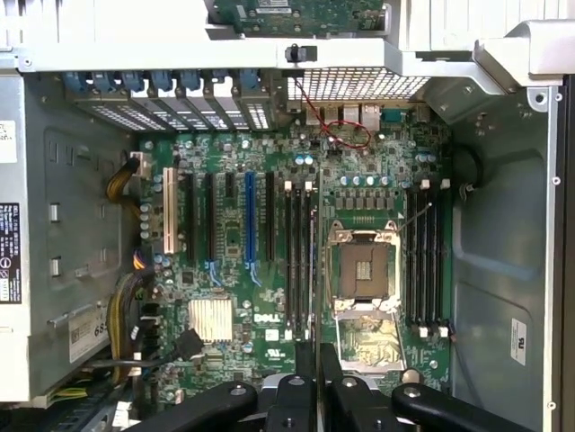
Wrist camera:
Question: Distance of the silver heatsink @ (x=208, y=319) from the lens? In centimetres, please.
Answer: ~36.3 cm

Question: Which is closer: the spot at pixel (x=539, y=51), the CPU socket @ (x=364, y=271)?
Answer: The spot at pixel (x=539, y=51)

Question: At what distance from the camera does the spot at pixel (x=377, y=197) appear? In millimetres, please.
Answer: ~363 mm

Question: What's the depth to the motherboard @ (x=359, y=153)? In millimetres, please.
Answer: ~364 mm

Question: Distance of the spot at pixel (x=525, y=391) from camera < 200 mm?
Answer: No

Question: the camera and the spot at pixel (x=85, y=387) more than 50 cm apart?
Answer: No

